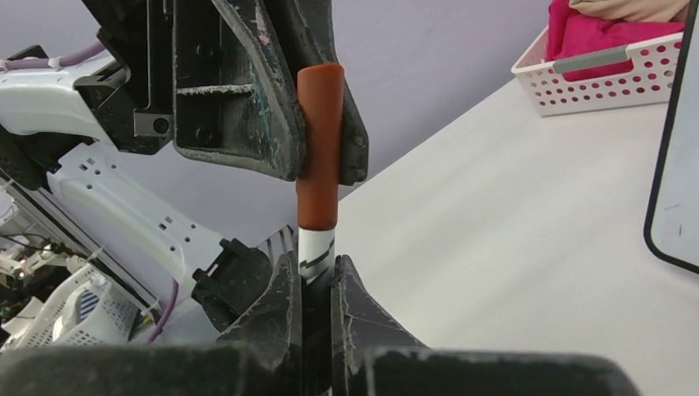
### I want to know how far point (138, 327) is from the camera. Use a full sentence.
From the viewpoint of this photo, point (138, 327) is 840 mm away.

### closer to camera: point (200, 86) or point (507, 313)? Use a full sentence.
Between point (507, 313) and point (200, 86), the nearer to the camera turns out to be point (200, 86).

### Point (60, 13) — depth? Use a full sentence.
From the viewpoint of this photo, point (60, 13) is 619 mm away.

